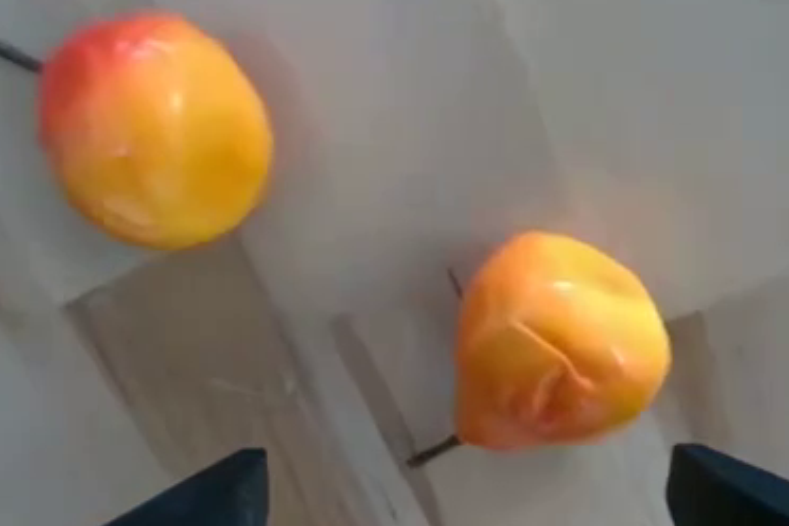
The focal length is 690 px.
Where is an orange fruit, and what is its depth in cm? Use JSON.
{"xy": [556, 342], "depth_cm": 8.8}
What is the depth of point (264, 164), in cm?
9.8
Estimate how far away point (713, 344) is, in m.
0.115
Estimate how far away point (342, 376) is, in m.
0.123
